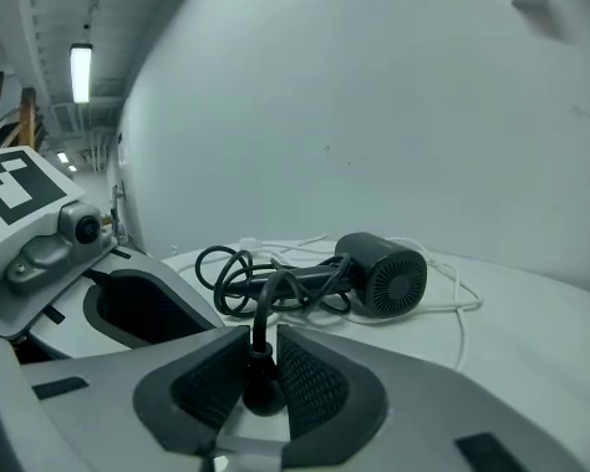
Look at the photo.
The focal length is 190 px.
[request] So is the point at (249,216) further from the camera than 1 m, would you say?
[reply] no
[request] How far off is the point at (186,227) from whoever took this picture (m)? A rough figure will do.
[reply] 1.06
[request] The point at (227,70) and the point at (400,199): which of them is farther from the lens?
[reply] point at (227,70)
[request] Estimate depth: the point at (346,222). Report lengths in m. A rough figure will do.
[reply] 0.47
